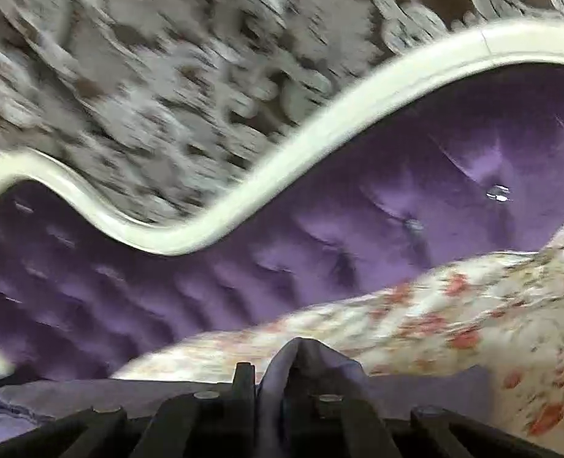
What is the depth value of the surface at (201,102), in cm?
50.0 cm.

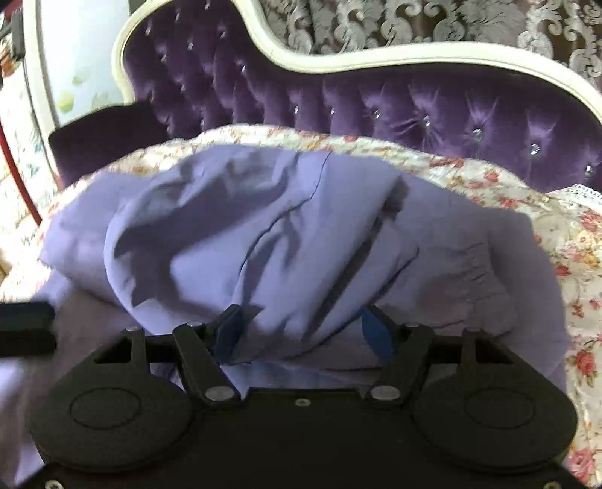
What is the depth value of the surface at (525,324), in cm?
11.1 cm.

